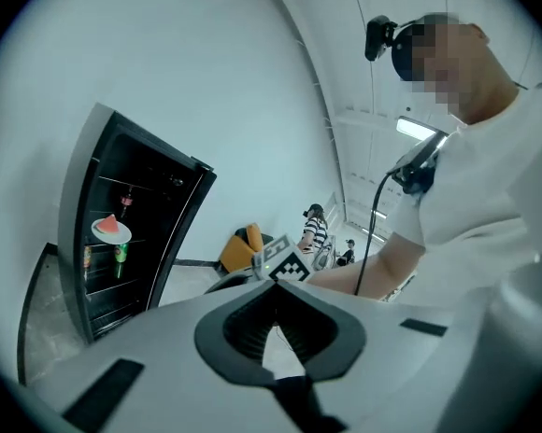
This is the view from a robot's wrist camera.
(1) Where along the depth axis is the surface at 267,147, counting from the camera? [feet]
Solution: 4.5 ft
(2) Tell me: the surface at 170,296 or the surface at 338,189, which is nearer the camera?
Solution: the surface at 170,296
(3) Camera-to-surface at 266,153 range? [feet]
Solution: 4.7 ft
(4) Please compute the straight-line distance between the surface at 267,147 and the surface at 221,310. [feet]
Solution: 5.0 ft
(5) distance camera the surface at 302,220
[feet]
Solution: 9.4 ft
